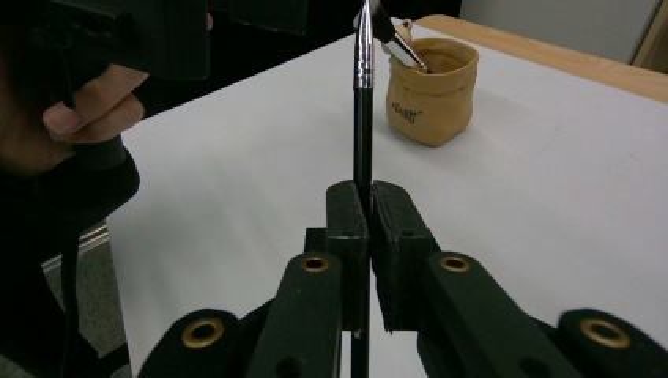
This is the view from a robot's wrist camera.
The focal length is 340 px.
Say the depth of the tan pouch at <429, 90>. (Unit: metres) Around 0.294m
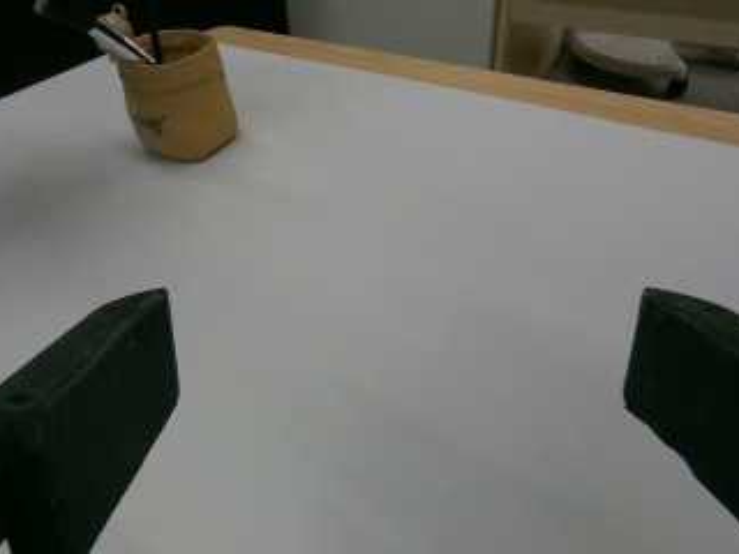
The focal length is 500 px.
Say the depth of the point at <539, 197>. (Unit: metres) Around 0.325m
